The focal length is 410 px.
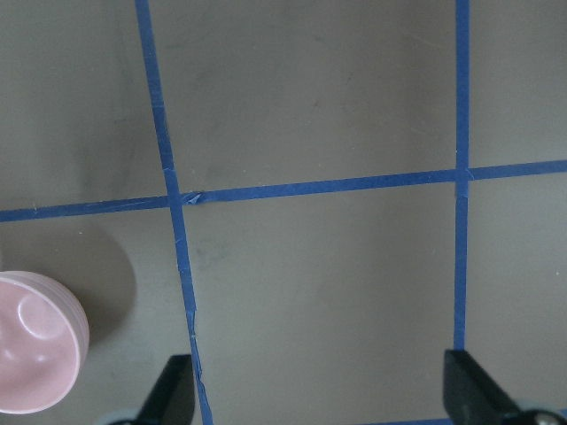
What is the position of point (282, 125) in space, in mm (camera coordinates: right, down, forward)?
(-2, -70, 324)

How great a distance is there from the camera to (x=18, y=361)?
37.6cm

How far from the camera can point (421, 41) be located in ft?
1.006

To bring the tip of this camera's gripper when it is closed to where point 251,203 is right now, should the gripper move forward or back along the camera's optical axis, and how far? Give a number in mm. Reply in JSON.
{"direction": "forward", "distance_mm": 179}

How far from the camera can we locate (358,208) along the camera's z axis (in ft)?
1.112

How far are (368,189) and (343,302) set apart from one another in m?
0.101

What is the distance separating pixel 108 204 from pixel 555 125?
364mm

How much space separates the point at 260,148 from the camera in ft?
1.078

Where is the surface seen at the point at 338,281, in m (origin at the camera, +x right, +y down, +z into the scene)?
(0.047, 0.058, 0.355)

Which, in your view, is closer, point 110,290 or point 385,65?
point 385,65

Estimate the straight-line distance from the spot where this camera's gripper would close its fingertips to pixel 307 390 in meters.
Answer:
0.247

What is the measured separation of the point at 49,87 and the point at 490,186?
35.9 cm

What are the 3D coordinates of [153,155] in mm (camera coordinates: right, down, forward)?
(-105, -47, 332)

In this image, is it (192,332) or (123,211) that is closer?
(123,211)

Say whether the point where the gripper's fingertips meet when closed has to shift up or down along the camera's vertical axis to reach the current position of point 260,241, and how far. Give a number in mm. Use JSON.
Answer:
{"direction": "up", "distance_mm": 35}

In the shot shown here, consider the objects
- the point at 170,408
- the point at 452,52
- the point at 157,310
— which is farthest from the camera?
the point at 157,310

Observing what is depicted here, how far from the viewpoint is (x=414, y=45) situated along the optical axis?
307mm

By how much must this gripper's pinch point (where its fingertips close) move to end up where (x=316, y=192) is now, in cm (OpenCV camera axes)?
(1.4, -7.5, 17.6)

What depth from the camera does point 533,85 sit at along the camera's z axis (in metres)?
0.313

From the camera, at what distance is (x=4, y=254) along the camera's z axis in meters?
0.355

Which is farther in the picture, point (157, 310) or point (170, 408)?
point (157, 310)

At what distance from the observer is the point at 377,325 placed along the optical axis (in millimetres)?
364

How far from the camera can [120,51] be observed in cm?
31.2

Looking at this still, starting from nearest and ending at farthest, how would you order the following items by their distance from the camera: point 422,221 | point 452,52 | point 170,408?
point 170,408, point 452,52, point 422,221

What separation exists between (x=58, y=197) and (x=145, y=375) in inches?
7.10

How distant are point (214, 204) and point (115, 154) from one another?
3.50 inches
